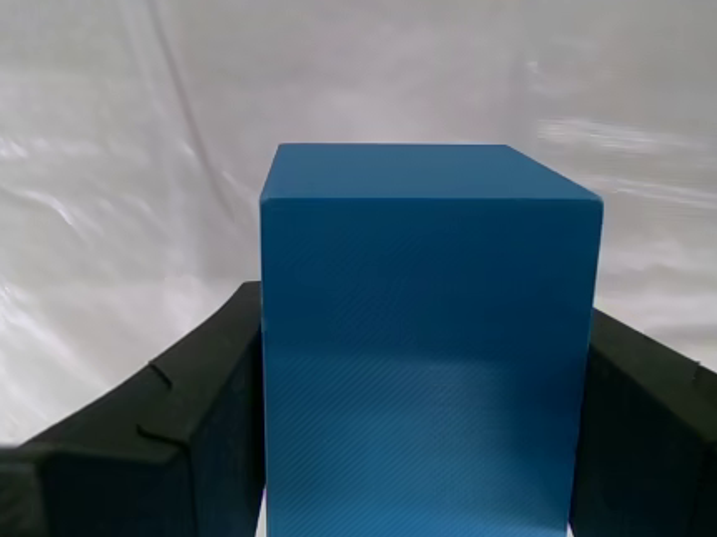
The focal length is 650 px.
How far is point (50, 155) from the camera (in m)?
0.168
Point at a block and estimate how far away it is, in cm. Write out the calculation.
Location: (430, 268)
Opposite edges: (265, 370), (583, 370)
Apparent span = 583 − 265 = 318 px
Actual span ≈ 3.9 cm
Distance from the camera = focal length × actual span ÷ apparent span = 650 × 3.9 ÷ 318 = 8.0 cm
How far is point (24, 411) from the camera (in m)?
0.183
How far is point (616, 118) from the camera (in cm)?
17.8
